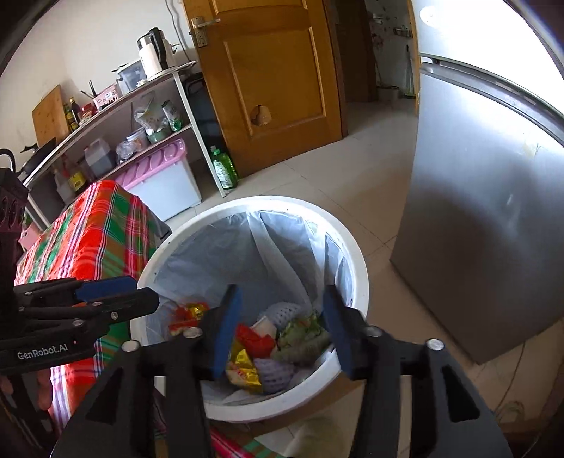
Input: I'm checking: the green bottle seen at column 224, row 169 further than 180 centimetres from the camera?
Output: No.
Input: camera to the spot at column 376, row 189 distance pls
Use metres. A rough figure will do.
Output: The spot at column 376, row 189 sits about 0.99 metres away.
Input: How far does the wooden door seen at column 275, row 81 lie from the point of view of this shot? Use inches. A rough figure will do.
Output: It's 38 inches away.
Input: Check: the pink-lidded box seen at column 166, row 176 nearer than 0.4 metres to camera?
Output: No.
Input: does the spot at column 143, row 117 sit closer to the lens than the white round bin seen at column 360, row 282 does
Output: No.
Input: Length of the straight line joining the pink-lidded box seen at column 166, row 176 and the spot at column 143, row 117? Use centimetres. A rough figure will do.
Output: Roughly 38 centimetres in a straight line.
